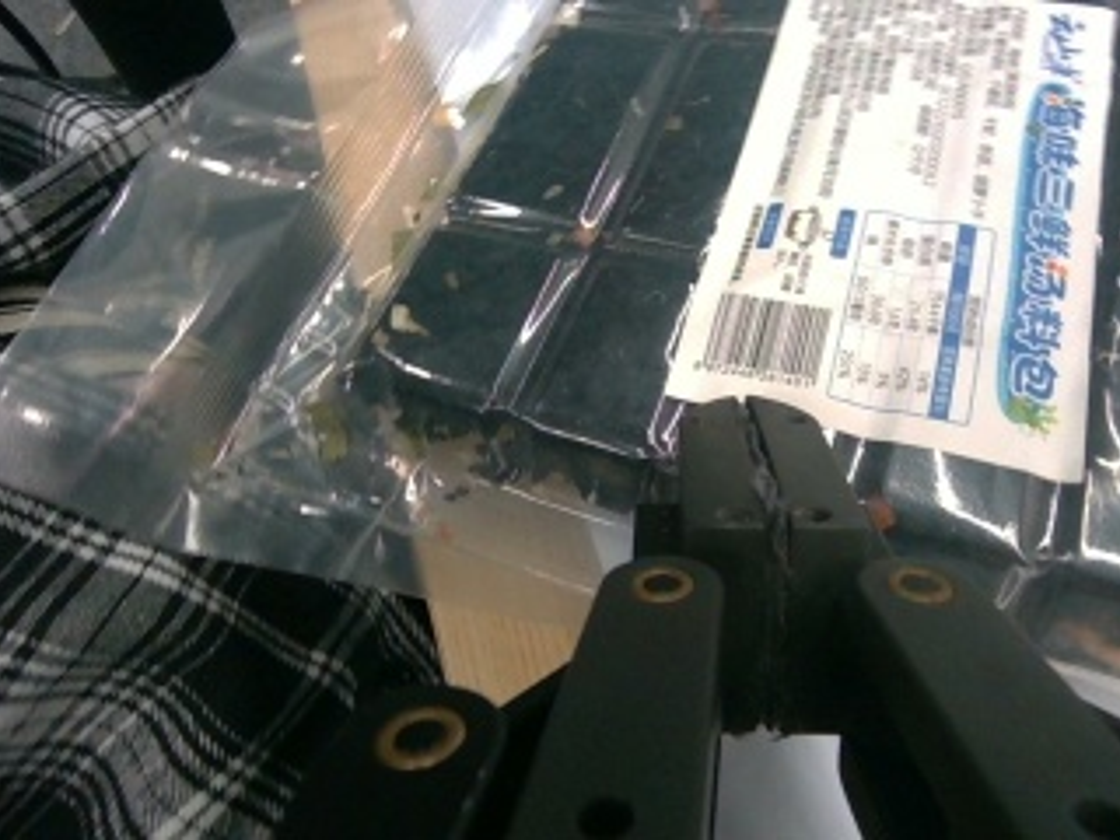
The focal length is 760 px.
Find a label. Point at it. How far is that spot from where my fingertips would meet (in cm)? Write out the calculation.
Where the fingertips would meet: at (737, 463), depth: about 11.2 cm
Label: at (904, 225), depth: about 13.1 cm
Forward = object depth - fingertip depth = 13.1 - 11.2 = 1.9 cm
Right of the fingertips: about 3.0 cm
Down from the fingertips: about -4.0 cm
Straight-line distance = sqrt(forward^2 + right^2 + down^2) = sqrt(1.9^2 + 3.0^2 + (-4.0)^2) = 5.3 cm
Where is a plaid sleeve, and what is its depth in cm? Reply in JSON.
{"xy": [92, 666], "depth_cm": 16.6}
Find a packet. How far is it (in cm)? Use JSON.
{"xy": [512, 264], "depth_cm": 14.2}
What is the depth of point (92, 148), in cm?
20.6
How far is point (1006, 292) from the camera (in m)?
0.119
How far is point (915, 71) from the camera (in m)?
0.156
